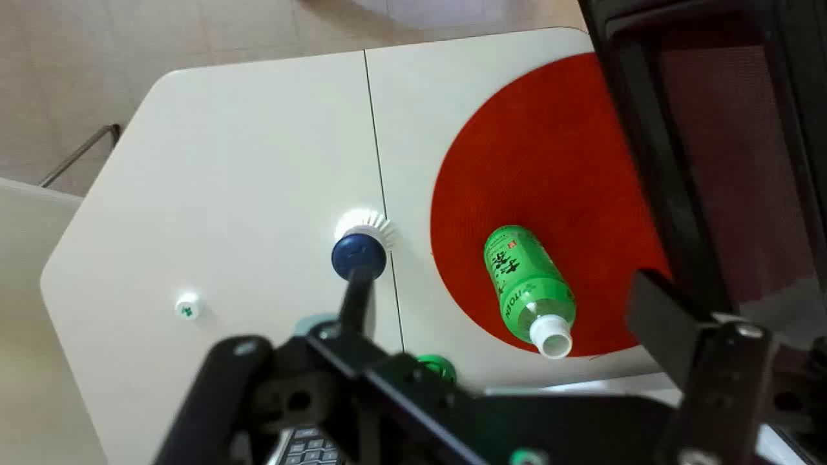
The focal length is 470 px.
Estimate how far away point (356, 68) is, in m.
0.503
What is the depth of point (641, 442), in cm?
8.4
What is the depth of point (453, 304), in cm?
58.9
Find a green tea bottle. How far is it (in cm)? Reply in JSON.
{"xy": [535, 296], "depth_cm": 40.1}
